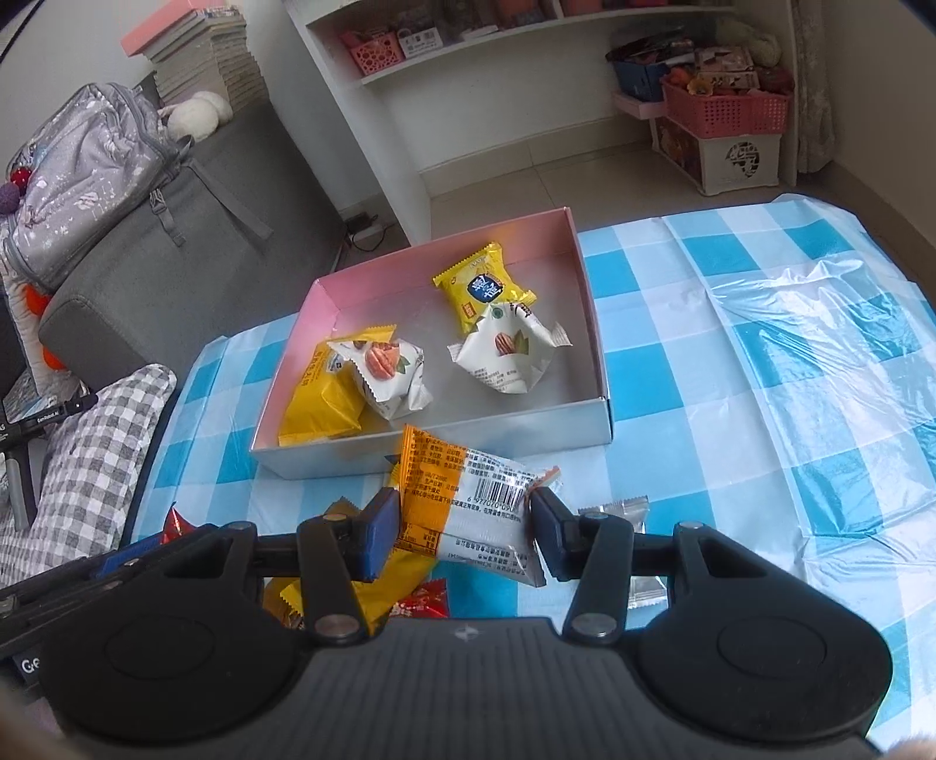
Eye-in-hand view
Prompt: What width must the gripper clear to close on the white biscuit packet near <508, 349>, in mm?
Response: 52mm

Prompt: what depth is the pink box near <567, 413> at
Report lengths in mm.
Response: 228mm

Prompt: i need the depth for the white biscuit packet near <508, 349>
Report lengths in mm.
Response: 275mm

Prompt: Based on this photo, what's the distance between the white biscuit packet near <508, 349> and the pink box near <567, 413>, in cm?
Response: 6.7cm

